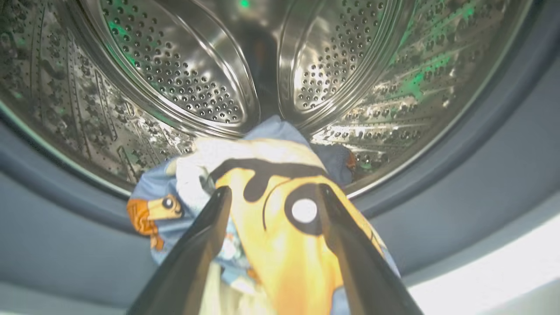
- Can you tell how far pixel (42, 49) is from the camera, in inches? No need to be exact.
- approximately 8 in
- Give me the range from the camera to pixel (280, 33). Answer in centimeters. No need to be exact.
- approximately 32 cm
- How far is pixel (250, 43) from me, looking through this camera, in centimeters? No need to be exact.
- approximately 32 cm
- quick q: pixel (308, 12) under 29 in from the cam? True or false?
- true
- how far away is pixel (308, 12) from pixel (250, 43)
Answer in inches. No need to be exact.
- approximately 4 in
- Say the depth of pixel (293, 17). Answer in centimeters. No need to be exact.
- approximately 31 cm
